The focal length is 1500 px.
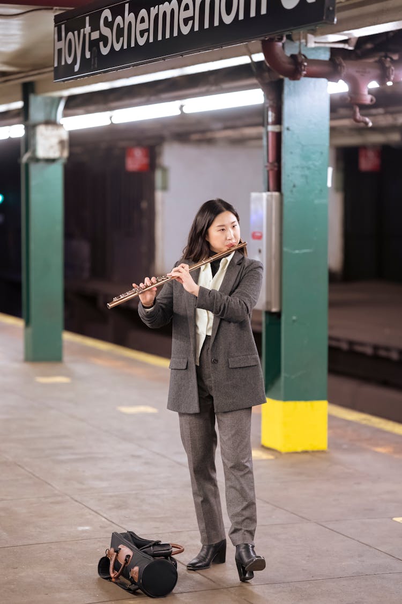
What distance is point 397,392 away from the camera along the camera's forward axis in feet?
67.4

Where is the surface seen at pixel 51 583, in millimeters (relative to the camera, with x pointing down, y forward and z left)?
(1301, 6949, 694)

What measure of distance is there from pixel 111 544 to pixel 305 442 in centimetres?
436

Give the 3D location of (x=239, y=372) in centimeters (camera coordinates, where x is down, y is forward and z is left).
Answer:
(33, 709, -18)

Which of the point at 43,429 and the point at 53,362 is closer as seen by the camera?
the point at 43,429

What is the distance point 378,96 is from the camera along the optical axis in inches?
870

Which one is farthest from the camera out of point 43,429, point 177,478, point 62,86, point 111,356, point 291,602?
point 111,356

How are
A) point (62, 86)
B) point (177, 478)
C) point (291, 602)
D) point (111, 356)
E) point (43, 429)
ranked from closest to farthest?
point (291, 602) → point (177, 478) → point (43, 429) → point (62, 86) → point (111, 356)

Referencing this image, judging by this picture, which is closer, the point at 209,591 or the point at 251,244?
the point at 209,591

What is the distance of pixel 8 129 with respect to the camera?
20451mm

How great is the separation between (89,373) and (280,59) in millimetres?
7622

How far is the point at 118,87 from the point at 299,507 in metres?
8.31

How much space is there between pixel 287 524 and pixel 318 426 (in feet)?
9.31

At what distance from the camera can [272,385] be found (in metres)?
11.4

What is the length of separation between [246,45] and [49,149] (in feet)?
23.2

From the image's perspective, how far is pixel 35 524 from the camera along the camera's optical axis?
8.35 metres

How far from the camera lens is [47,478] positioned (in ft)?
32.7

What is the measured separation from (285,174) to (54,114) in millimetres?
7142

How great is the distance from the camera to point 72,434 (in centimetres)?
1213

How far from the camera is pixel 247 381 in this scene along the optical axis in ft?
23.3

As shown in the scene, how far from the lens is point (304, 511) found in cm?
894

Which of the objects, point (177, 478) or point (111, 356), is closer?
point (177, 478)

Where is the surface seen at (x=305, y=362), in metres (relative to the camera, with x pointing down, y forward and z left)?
(0.45, 11.25, -0.79)
